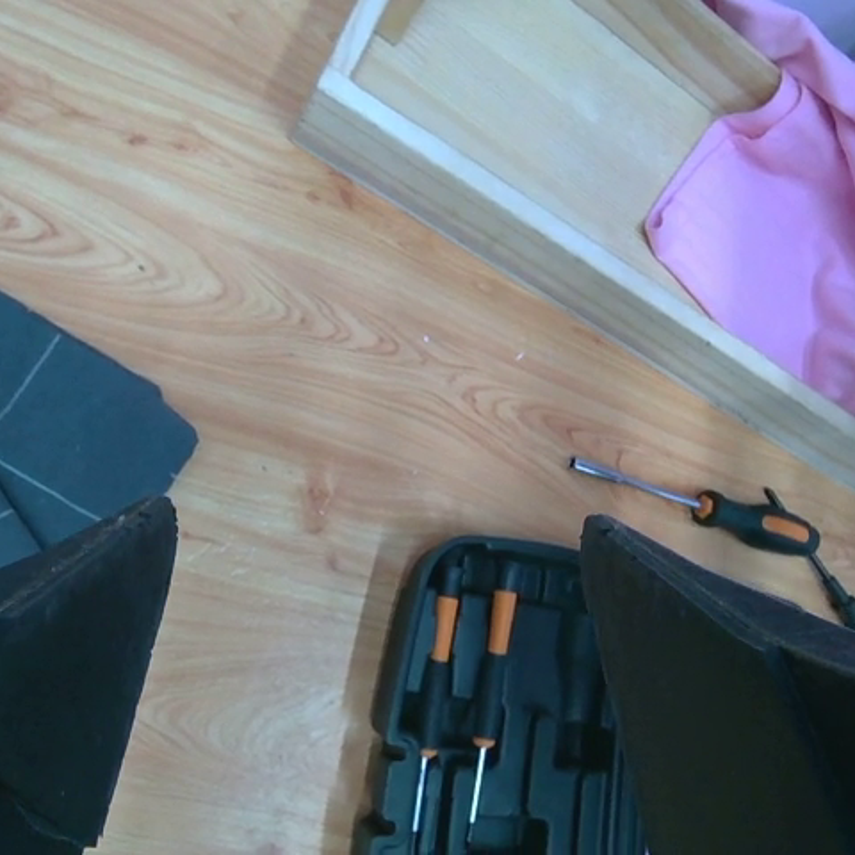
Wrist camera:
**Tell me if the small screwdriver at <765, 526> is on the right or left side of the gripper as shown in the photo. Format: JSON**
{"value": "right"}

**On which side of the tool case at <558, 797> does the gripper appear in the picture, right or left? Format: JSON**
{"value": "left"}

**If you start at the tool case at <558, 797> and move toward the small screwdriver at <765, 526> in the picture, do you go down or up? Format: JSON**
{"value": "up"}

